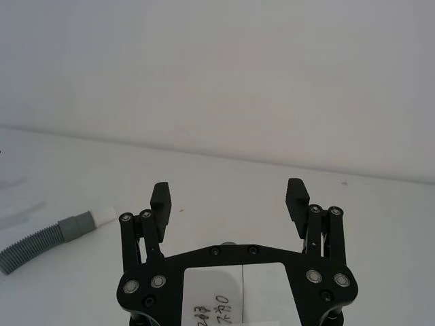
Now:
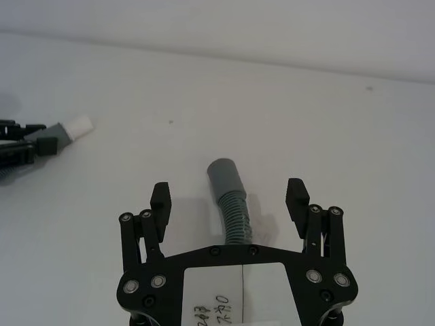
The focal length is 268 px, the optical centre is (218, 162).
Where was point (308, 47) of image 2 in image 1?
[292, 150]
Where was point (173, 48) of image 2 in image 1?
[182, 149]
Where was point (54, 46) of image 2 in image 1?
[82, 145]
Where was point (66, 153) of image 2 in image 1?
[90, 237]
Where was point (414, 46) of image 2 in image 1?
[375, 152]
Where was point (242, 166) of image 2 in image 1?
hidden
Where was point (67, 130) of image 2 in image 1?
[94, 217]
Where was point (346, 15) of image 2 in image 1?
[319, 129]
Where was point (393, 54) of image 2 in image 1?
[359, 157]
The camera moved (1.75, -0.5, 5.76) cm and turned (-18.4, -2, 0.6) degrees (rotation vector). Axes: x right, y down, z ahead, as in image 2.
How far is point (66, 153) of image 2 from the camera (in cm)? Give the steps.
Same point in image 1: (90, 237)
Lens distortion: small
With the camera's turn undone = (90, 237) rotated by (18.4, 2, -0.6) degrees = (106, 150)
Parallax in x = 106 - 66 = 40 px
Pixels from centre = 106 - 218 = -112 px
Depth = (focal length * move right - pixels from centre * move ahead) / parallax = (268 * 1.75 - (-112) * 5.76) / 40 = (469 - (-645.12)) / 40 = 1114.12 / 40 = 27.9 cm
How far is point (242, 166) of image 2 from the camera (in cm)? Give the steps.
Same point in image 1: hidden, so can't triangulate
Estimated depth ≈ 27.2 cm
